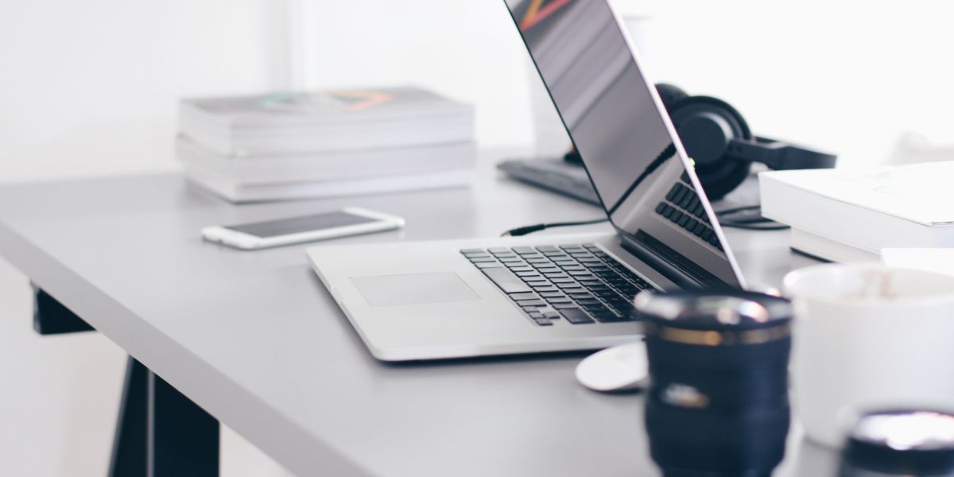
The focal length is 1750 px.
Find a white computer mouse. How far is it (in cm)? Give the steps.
Location: (615, 368)
Edge pixels: (576, 377), (648, 361)
Size in pixels = √((648 - 576)² + (377 - 361)²) = 74 px
Actual size ≈ 4.2 cm
Distance = focal length · actual size / size in pixels = 1750 · 4.2 / 74 = 99.3 cm
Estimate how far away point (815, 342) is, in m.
0.903
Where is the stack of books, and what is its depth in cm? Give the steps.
Location: (324, 142)
Edge pixels: (176, 145), (473, 139)
Size in pixels = √((473 - 176)² + (145 - 139)²) = 297 px
Actual size ≈ 27.4 cm
Distance = focal length · actual size / size in pixels = 1750 · 27.4 / 297 = 161.4 cm
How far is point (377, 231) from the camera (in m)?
1.420
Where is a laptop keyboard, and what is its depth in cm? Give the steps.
Location: (562, 281)
Edge pixels: (461, 251), (652, 287)
Size in pixels = √((652 - 461)² + (287 - 251)²) = 194 px
Actual size ≈ 13.2 cm
Distance = focal length · actual size / size in pixels = 1750 · 13.2 / 194 = 119.1 cm
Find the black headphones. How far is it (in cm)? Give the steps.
Location: (729, 142)
Edge pixels: (657, 89), (830, 167)
Size in pixels = √((830 - 657)² + (167 - 89)²) = 190 px
Actual size ≈ 15.8 cm
Distance = focal length · actual size / size in pixels = 1750 · 15.8 / 190 = 145.5 cm
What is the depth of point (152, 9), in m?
1.910
